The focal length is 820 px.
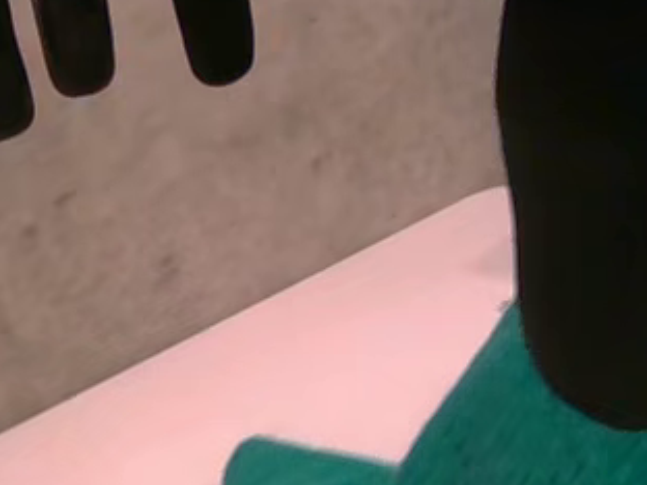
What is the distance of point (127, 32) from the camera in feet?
2.40

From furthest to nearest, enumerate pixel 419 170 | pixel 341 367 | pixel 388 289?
pixel 419 170 → pixel 388 289 → pixel 341 367

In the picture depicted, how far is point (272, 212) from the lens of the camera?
0.84 metres

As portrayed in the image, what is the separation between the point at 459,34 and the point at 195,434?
2.056ft

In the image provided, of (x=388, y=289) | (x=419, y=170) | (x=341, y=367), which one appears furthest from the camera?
(x=419, y=170)

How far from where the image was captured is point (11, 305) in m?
0.67

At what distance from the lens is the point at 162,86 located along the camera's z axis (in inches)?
29.78

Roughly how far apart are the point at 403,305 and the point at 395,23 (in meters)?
0.38

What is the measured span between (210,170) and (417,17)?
32.3cm

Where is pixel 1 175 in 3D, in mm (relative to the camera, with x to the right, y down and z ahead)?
(-271, -58, 664)

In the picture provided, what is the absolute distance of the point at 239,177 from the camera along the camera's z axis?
0.81 m

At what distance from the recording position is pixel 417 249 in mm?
847

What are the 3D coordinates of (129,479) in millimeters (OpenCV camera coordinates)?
(-126, 155, 511)

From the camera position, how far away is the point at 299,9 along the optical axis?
85.1 cm

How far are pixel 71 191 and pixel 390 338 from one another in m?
0.31

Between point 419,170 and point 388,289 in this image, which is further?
point 419,170

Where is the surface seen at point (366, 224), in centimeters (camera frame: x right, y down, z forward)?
(4.4, -1.8, 91.6)

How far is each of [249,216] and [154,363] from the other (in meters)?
0.18

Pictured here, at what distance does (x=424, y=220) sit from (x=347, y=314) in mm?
278

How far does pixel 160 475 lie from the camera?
50.3cm

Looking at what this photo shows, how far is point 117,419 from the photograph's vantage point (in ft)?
2.04
